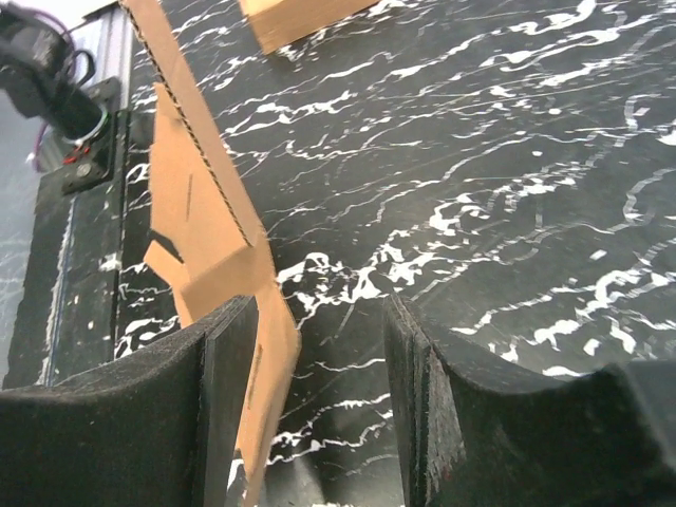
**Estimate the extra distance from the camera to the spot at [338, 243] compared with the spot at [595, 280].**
Roughly 0.074 m.

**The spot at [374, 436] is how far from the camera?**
Roughly 0.286 m.

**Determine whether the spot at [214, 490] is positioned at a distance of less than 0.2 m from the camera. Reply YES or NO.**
YES.

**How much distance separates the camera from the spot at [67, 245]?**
Roughly 0.465 m.

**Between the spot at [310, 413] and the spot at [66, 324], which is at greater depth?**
The spot at [66, 324].

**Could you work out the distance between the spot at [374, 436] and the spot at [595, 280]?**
Roughly 0.190 m.

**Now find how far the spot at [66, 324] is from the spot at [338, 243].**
Roughly 0.292 m.

